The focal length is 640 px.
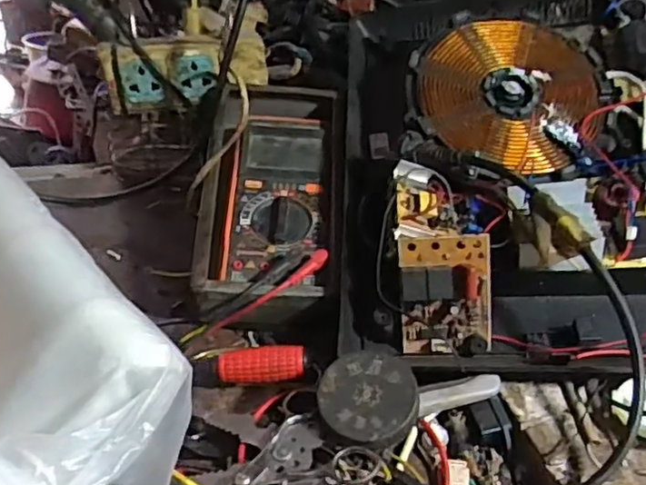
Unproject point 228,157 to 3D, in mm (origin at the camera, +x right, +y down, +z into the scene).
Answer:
(-75, -67, 529)

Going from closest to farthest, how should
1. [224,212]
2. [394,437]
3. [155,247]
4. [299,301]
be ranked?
[394,437]
[299,301]
[224,212]
[155,247]

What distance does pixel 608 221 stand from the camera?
0.429 metres

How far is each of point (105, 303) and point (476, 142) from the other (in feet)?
0.989

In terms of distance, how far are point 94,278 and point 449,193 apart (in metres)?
0.236

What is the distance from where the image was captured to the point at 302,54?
2.001 feet

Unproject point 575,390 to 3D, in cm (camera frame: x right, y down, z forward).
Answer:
(16.2, 9.5, 39.4)

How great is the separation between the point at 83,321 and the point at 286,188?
0.782ft

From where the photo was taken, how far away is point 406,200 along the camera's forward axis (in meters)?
0.433

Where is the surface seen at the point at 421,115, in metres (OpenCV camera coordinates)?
(0.075, -0.096, 0.493)

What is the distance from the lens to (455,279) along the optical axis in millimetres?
401

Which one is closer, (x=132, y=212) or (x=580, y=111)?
(x=580, y=111)

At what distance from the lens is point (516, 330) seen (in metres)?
0.432

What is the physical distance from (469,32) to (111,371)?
1.294ft

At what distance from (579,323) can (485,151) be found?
6.09 inches

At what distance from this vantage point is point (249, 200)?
0.505m

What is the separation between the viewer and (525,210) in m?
0.407

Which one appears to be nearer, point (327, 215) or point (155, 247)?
point (327, 215)

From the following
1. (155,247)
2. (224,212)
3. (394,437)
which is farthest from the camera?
(155,247)

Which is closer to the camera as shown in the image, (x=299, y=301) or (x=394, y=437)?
(x=394, y=437)

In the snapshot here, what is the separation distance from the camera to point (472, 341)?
0.410m

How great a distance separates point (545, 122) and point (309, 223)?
0.199 m

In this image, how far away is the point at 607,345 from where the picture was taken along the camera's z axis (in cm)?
39.4
